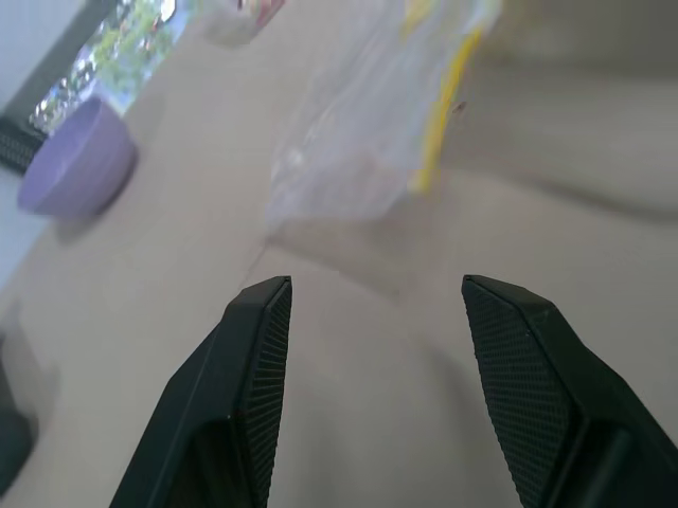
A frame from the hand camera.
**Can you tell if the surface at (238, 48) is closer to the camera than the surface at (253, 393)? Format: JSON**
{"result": false}

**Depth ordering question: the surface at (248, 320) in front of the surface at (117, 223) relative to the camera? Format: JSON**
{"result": true}

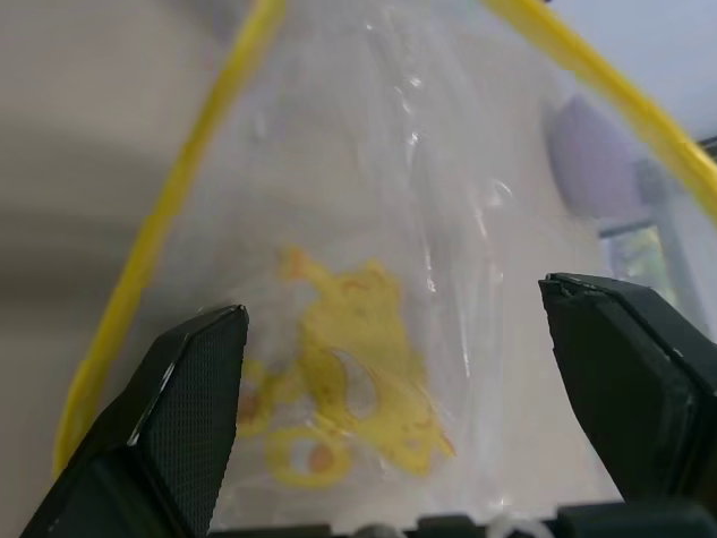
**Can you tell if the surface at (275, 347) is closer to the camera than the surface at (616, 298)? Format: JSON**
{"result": false}

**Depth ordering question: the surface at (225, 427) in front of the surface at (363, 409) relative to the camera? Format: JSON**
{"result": true}

